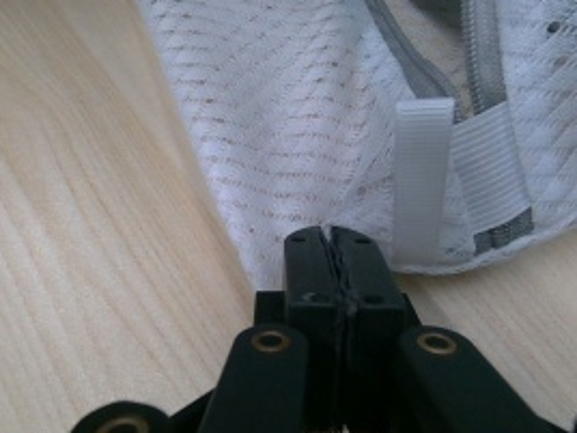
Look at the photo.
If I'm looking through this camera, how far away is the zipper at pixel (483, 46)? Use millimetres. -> ~108mm
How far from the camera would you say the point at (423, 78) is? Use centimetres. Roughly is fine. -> ~11cm
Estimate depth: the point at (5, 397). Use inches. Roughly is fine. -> ~5in
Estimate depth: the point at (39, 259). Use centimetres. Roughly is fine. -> ~13cm
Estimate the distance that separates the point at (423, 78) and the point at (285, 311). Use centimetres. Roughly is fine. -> ~7cm
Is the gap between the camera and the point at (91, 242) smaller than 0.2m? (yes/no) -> yes
